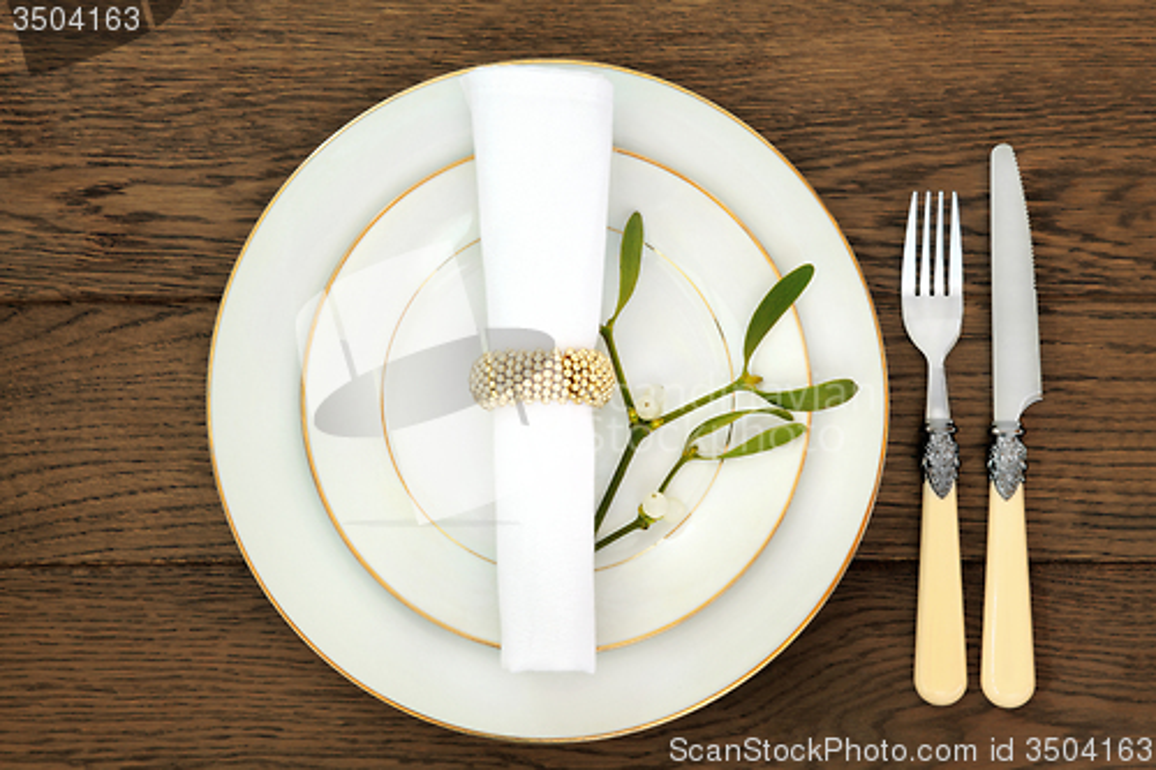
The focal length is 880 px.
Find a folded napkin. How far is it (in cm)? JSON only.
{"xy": [553, 301], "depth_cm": 32.2}
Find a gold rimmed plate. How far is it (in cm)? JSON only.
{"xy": [403, 632], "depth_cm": 34.9}
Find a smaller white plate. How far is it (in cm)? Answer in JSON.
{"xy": [447, 440], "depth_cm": 35.8}
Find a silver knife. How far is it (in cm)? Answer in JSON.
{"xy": [1009, 445], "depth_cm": 36.6}
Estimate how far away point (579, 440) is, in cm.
32.9
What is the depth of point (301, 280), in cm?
34.8
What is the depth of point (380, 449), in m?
0.35
